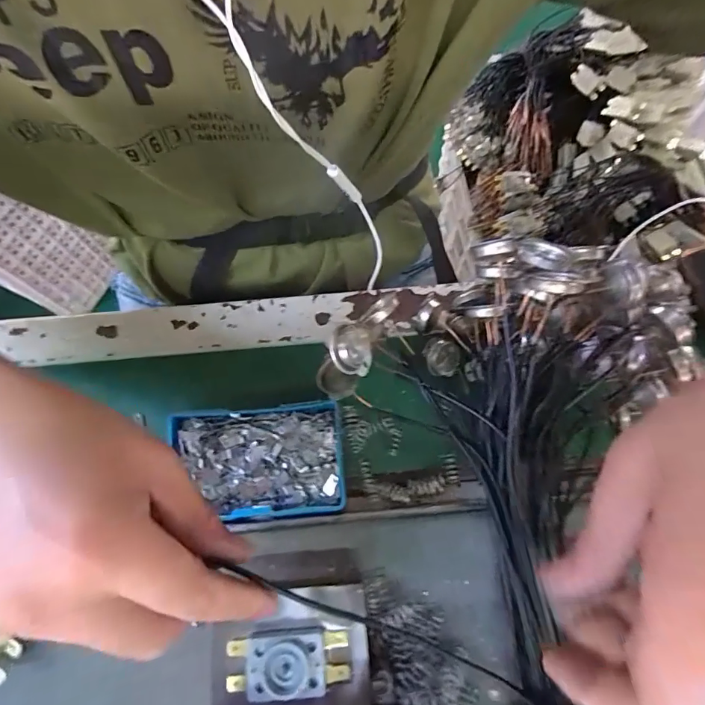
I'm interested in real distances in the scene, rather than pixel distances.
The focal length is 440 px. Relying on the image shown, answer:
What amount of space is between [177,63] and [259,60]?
0.039 m

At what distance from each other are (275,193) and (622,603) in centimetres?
28.2

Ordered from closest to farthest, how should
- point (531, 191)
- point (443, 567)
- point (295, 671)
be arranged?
point (295, 671) → point (443, 567) → point (531, 191)

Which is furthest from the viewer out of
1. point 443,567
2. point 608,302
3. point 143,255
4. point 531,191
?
point 531,191

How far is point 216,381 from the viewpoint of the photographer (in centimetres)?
34.8

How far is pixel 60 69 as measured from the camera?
7.72 inches

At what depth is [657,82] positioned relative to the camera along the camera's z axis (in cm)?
64.5

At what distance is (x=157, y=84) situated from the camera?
0.213 meters

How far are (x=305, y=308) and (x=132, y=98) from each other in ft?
0.560

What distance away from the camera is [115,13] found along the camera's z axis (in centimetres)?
18.4

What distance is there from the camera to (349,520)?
10.76 inches

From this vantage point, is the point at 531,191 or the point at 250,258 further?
the point at 531,191

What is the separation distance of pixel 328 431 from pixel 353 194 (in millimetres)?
154

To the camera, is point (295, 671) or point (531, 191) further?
point (531, 191)

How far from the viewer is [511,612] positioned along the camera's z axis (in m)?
0.237

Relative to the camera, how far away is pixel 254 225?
13.92 inches

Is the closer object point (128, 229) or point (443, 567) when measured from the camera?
point (443, 567)

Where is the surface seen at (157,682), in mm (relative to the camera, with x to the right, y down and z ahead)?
(-108, 183, 244)

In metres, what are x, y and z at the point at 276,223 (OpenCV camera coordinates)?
(-0.061, -0.104, 0.353)

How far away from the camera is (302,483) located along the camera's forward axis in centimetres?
29.0

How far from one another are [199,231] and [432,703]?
33.1 centimetres

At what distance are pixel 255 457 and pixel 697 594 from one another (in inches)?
9.50

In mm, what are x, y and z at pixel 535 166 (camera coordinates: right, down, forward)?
(284, -287, 679)
